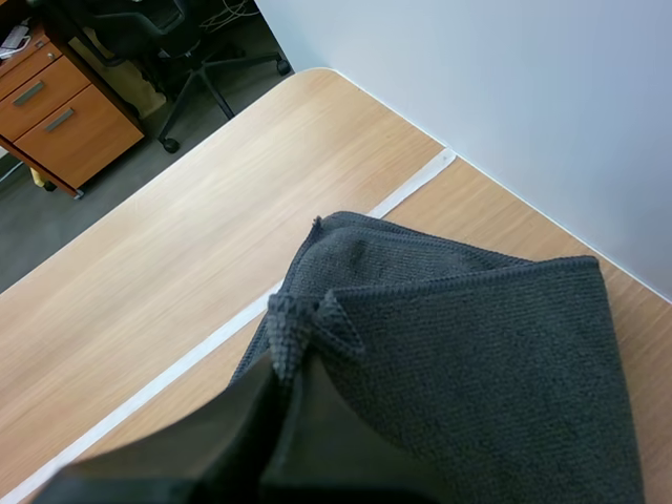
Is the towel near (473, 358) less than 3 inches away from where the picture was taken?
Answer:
no
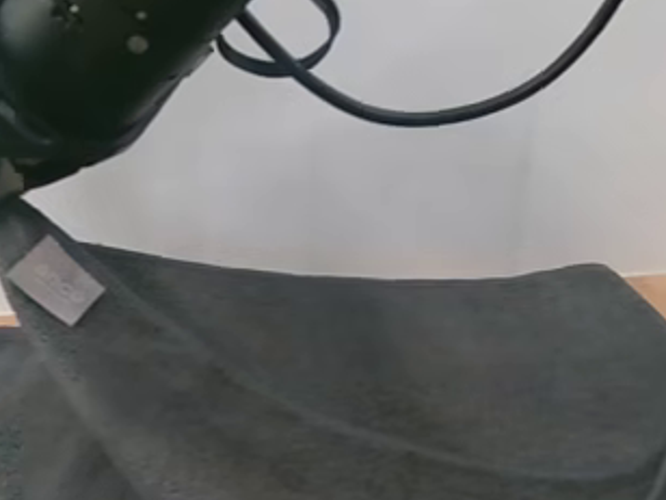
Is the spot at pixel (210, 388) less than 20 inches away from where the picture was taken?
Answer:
yes
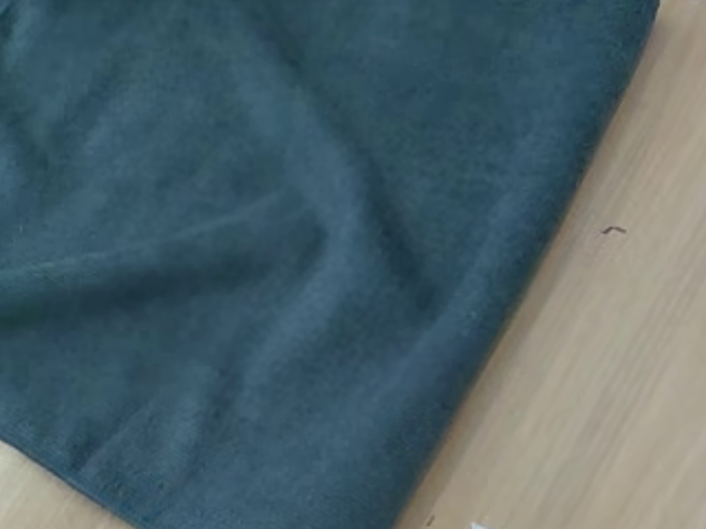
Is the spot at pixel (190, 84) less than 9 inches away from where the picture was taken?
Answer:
no
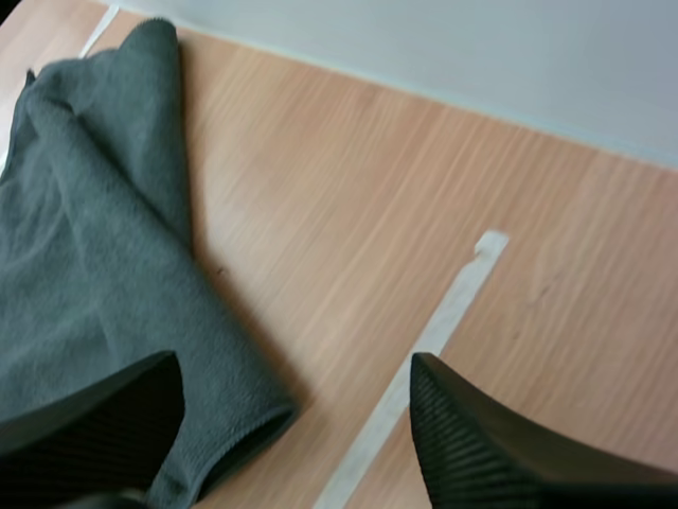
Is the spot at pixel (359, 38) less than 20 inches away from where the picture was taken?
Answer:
yes
